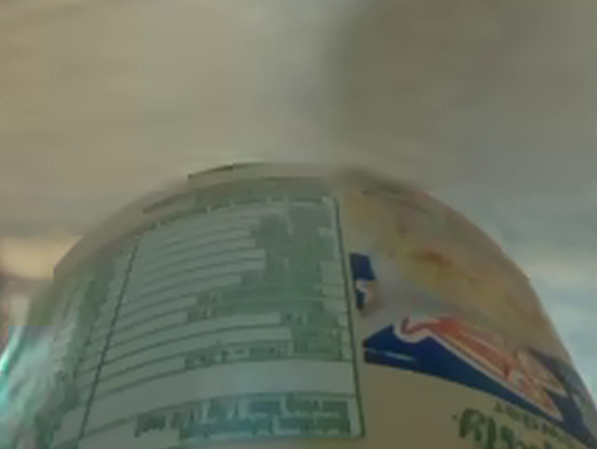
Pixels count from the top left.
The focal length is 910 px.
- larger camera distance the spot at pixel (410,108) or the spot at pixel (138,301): spot at pixel (410,108)
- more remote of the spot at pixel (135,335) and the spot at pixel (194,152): spot at pixel (194,152)
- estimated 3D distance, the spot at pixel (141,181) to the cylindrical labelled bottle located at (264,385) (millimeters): 165
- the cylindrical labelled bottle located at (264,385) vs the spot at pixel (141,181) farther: spot at pixel (141,181)
